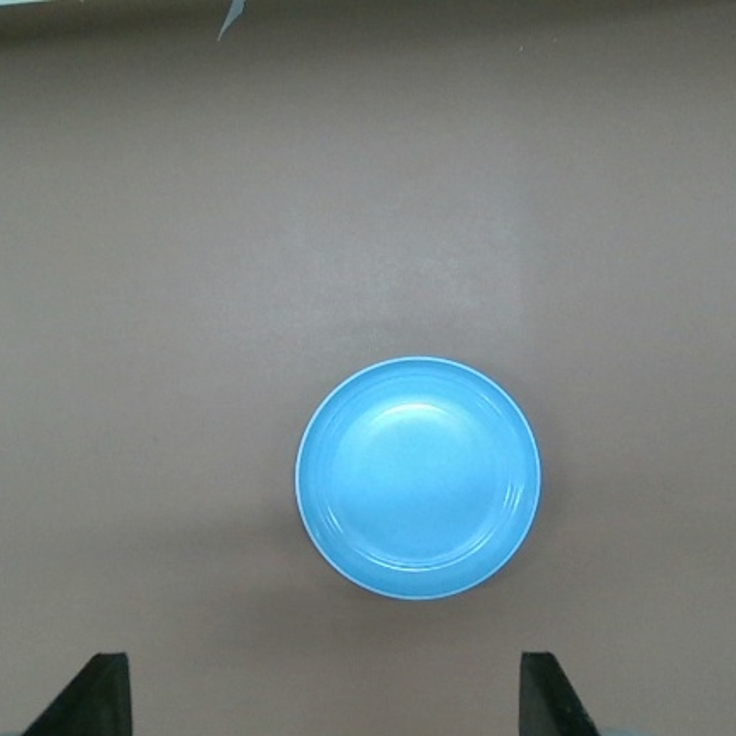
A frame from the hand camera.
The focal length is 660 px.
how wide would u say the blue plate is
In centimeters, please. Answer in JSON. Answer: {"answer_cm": 19.8}
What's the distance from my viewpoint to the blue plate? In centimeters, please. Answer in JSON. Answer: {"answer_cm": 55.1}
